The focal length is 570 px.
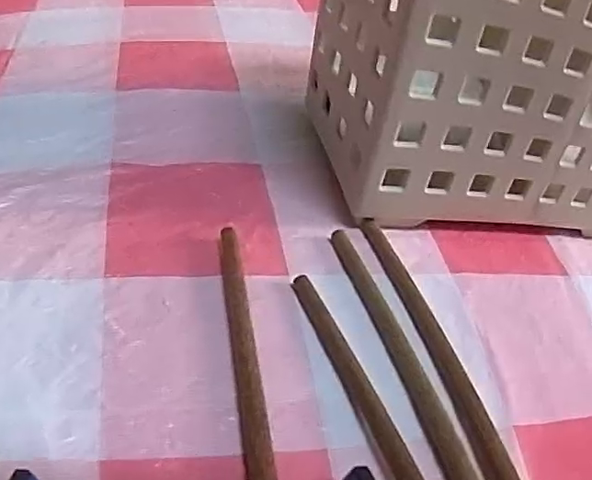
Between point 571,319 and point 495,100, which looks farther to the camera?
point 571,319

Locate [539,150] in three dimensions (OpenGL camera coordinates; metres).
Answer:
(0.085, 0.034, -0.184)

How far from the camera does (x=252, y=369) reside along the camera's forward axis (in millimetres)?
144

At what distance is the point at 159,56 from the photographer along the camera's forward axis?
0.27 metres

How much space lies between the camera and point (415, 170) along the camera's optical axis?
18.0cm

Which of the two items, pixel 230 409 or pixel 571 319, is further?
pixel 571 319

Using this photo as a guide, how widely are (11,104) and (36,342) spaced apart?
0.13 metres

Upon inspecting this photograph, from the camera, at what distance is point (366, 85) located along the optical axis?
0.17 meters

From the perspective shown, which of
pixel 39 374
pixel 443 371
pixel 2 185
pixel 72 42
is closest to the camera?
pixel 39 374

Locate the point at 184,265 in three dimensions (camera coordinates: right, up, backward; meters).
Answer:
(-0.033, -0.008, -0.168)

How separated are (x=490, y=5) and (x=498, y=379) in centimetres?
10.6

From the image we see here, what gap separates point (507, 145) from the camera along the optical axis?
0.18 m

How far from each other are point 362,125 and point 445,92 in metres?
0.03

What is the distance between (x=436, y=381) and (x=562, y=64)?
0.344ft

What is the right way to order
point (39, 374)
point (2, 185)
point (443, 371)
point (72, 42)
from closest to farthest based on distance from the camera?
1. point (39, 374)
2. point (443, 371)
3. point (2, 185)
4. point (72, 42)

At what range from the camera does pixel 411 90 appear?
0.16m

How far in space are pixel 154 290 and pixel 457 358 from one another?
9.0 cm

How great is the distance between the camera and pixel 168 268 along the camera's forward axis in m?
0.17

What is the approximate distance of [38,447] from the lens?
11.7cm

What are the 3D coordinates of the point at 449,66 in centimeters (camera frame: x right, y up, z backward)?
(4.5, 5.0, -15.4)

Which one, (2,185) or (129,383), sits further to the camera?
(2,185)

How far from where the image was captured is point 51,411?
0.12 meters

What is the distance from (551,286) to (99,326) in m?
0.16
